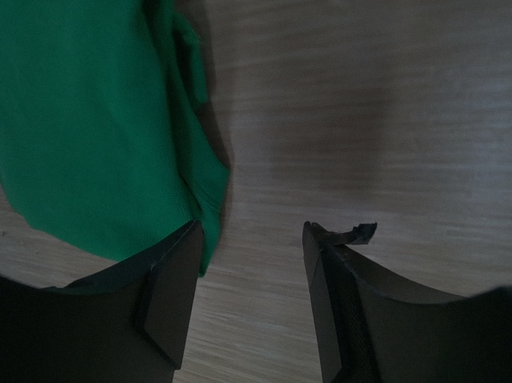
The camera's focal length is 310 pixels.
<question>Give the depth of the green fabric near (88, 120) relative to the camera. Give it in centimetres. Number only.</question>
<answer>17.6</answer>
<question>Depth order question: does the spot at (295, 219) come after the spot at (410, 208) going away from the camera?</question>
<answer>Yes</answer>
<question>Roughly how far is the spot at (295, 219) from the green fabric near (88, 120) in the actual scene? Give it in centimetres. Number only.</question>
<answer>13.1</answer>
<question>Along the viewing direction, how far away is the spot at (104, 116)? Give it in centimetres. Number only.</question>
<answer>17.0</answer>
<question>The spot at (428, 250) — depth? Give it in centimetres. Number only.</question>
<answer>15.9</answer>
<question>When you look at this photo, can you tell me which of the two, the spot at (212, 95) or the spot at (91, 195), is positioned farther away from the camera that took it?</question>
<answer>spot at (91, 195)</answer>
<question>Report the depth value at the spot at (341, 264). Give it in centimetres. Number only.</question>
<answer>9.0</answer>
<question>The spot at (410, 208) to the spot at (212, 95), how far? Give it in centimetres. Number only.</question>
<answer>11.8</answer>
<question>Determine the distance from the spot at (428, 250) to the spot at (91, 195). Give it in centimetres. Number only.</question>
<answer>20.4</answer>
